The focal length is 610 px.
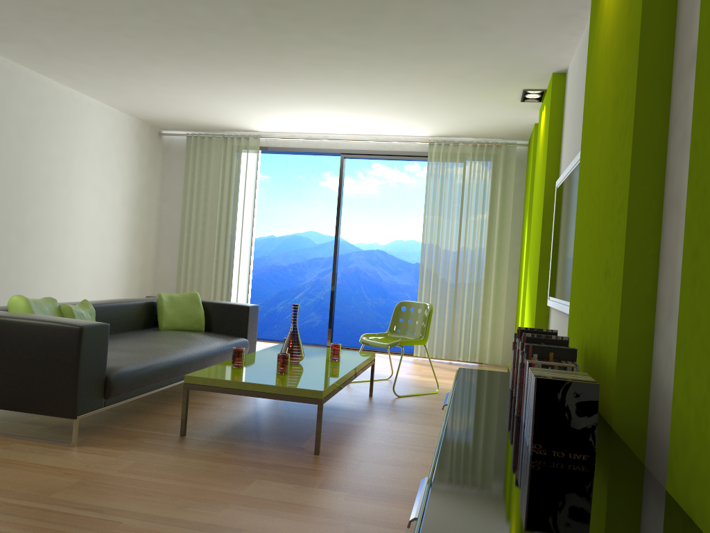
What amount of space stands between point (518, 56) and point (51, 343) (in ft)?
11.8

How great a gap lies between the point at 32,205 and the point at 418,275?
9005mm

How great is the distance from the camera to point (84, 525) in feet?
7.44

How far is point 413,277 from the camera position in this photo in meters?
13.7

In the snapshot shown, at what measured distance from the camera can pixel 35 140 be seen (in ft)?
19.2

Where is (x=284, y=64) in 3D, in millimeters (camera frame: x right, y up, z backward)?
(-575, 1650, -5021)

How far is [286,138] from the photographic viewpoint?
765 cm

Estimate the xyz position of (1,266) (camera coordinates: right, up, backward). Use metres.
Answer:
(-3.18, 0.00, -5.53)

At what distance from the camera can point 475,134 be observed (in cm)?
700

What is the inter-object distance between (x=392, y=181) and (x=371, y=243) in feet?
4.81

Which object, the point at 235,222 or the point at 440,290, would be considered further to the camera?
the point at 235,222

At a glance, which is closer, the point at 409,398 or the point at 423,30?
the point at 423,30

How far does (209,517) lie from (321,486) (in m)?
0.60

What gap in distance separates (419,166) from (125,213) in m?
7.73

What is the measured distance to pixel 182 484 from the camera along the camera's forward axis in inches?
108

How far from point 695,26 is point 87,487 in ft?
9.16

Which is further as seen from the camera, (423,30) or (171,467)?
(423,30)

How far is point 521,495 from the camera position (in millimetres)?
1245

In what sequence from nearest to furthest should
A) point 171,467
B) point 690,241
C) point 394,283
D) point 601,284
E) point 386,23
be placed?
1. point 690,241
2. point 601,284
3. point 171,467
4. point 386,23
5. point 394,283

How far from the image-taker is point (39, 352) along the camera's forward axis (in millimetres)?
3165

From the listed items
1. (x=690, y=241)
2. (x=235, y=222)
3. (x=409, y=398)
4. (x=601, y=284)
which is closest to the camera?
(x=690, y=241)

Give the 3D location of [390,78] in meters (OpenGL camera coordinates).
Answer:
(0.30, 1.59, -5.18)

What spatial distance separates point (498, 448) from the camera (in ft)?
5.18
